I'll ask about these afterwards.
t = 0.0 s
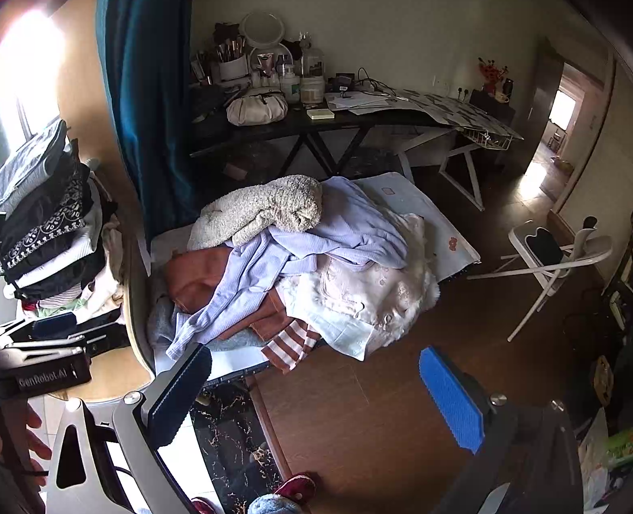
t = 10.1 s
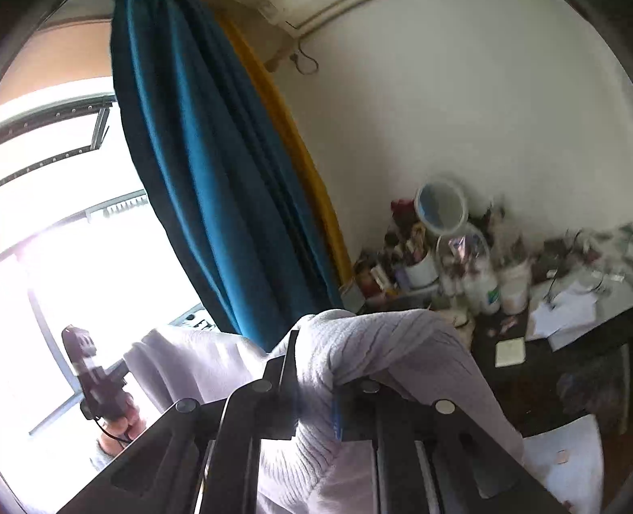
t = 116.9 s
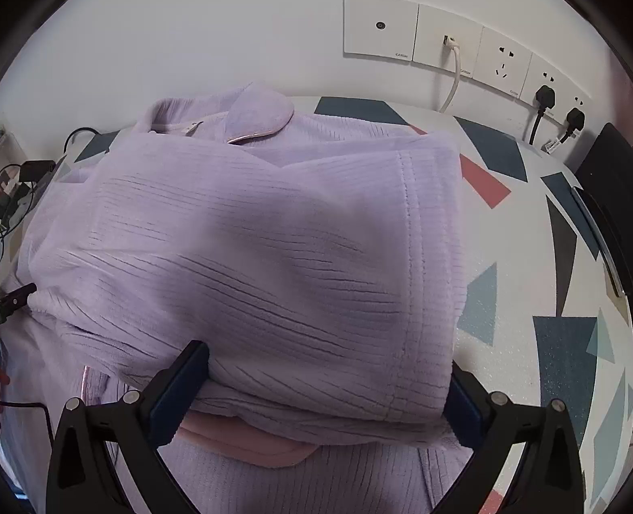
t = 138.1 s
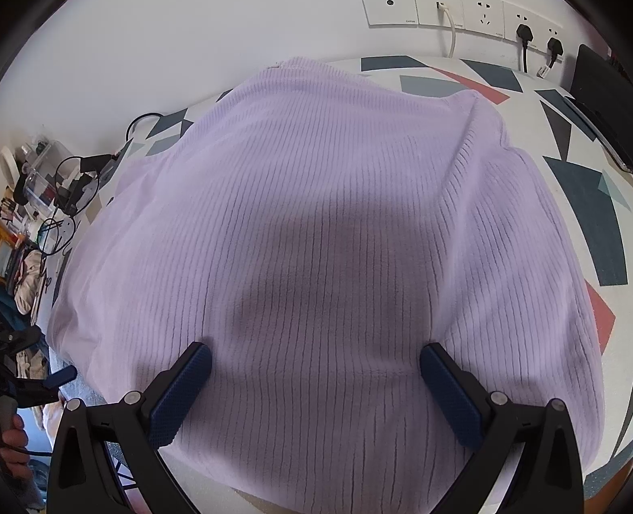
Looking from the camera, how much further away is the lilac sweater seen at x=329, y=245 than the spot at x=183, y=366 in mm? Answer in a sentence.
The additional distance from the camera to the lilac sweater seen at x=329, y=245, beyond the spot at x=183, y=366, is 37 mm.
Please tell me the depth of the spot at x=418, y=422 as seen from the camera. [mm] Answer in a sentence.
In this image, the depth of the spot at x=418, y=422 is roughly 77 mm.
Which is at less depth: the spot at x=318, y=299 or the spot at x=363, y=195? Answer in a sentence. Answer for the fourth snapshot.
Looking at the spot at x=318, y=299 and the spot at x=363, y=195, the camera sits closer to the spot at x=318, y=299.
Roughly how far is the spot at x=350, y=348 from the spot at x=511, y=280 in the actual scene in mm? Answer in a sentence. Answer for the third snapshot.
The segment joining the spot at x=350, y=348 and the spot at x=511, y=280 has a length of 132 mm.
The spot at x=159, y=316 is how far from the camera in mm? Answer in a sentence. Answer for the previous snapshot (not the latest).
Along the camera's viewing axis, the spot at x=159, y=316 is 90 mm out.
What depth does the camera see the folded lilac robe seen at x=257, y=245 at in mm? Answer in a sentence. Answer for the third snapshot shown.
Seen from the camera, the folded lilac robe seen at x=257, y=245 lies at a depth of 100 mm.
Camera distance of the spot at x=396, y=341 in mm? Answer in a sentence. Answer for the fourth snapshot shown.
The depth of the spot at x=396, y=341 is 97 mm.
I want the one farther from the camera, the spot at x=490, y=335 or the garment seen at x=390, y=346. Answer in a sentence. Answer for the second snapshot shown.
Of the spot at x=490, y=335 and the garment seen at x=390, y=346, the one sitting further away is the spot at x=490, y=335.
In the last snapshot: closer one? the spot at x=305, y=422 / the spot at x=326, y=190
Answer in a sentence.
Of the spot at x=305, y=422 and the spot at x=326, y=190, the lower depth value goes to the spot at x=305, y=422.
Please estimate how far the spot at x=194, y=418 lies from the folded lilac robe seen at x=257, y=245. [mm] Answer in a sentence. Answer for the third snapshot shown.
The distance separating the spot at x=194, y=418 and the folded lilac robe seen at x=257, y=245 is roughly 84 mm.
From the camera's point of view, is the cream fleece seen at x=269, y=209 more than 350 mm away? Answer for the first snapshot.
Yes
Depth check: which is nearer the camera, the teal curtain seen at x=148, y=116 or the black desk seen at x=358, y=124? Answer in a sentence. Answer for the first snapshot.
Weighing the teal curtain seen at x=148, y=116 against the black desk seen at x=358, y=124 for camera distance, the nearer is the teal curtain.
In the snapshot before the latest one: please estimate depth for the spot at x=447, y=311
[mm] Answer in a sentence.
The photo places the spot at x=447, y=311 at a depth of 81 mm.
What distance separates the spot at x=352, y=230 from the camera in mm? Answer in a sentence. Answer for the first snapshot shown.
The distance from the camera to the spot at x=352, y=230 is 536 mm.
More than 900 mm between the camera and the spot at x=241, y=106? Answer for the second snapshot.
No
